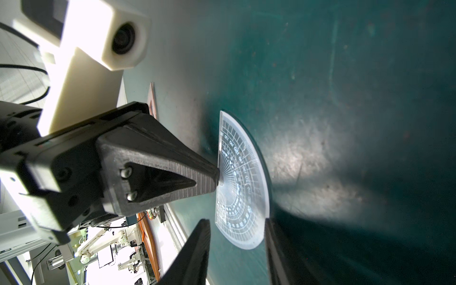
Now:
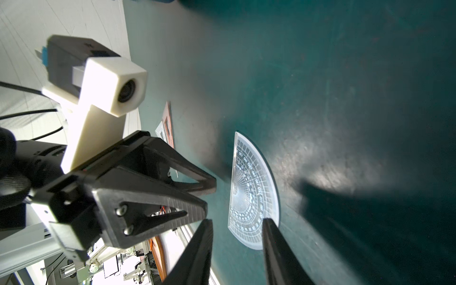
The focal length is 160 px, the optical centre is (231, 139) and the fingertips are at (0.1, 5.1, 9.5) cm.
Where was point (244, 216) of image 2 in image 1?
[231, 210]
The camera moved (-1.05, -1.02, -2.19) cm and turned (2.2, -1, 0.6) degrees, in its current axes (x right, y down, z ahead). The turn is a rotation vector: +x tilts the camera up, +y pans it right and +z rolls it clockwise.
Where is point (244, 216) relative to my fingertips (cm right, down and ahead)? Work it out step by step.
In image 1: (231, 210)
Lens distortion: small
Corrected for the turn = (231, 210) rotated by (-2.2, 1, -0.6) degrees = (235, 217)
Parallax in x = 235 - 244 = -9 px, too small to triangulate
Depth ≈ 15.2 cm
Right of the camera ≈ 1.3 cm
Down from the camera ≈ 6.8 cm
Offset = (right, down, depth) - fingertips = (1.3, 6.8, 15.2) - (0.1, 5.1, 9.5) = (1.2, 1.7, 5.7) cm
Would the fingertips close on that exact spot? no
